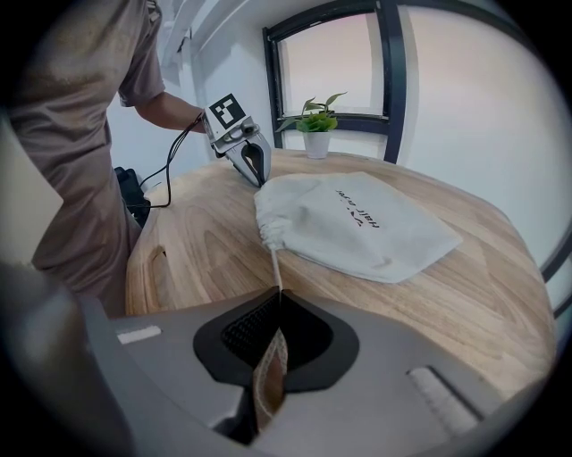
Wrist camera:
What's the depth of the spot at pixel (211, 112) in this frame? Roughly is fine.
18 cm.
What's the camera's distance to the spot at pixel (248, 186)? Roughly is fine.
31 cm.
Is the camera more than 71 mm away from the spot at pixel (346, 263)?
Yep.
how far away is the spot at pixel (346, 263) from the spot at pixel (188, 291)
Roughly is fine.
17 cm.
